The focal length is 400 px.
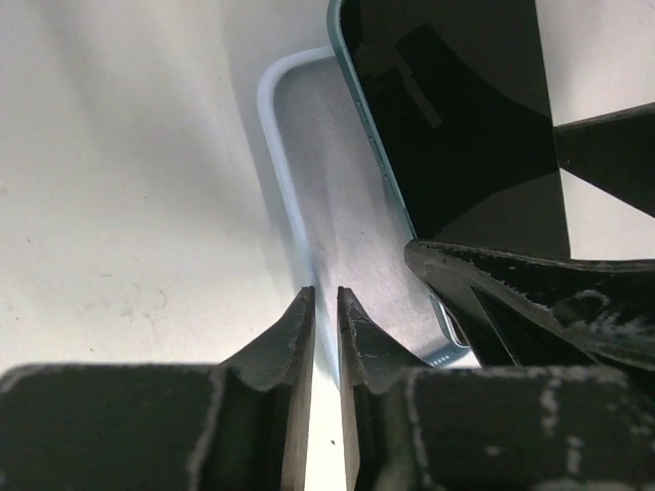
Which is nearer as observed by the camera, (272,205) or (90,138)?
(90,138)

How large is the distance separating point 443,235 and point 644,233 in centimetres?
13.4

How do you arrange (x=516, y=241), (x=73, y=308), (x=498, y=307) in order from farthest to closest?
(x=516, y=241), (x=73, y=308), (x=498, y=307)

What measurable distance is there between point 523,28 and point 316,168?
3.43 inches

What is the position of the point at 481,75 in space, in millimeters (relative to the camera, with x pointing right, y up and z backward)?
(54, 59, -137)

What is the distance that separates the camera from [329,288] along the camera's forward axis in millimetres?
171

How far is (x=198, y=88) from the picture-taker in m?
0.13

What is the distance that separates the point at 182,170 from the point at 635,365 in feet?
0.43

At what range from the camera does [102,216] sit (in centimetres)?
13.5

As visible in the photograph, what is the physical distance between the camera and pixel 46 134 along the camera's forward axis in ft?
0.40

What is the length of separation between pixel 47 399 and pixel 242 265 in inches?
4.94

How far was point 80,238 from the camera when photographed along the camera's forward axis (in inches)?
5.37

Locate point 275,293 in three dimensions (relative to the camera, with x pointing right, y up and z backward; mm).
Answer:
(-21, -21, -165)

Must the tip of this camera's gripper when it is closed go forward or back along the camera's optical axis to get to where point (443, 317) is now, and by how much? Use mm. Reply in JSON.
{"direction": "forward", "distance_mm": 36}

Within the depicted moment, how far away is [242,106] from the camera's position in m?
0.13

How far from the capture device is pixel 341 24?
0.400ft

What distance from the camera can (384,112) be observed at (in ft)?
0.44

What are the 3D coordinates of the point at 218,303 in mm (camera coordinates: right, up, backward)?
(-44, -24, -160)

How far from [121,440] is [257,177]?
0.12m

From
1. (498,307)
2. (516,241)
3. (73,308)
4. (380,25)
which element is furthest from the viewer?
(516,241)

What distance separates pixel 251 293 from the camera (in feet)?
0.53

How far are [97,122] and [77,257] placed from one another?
0.158 feet

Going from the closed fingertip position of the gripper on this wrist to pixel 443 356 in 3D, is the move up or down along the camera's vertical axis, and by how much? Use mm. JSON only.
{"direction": "down", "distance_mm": 40}

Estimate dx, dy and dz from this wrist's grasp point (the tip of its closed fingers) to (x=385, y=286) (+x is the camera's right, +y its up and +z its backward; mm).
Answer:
(29, -2, -29)

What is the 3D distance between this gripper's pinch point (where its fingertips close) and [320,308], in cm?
2.7

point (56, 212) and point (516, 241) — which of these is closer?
point (56, 212)
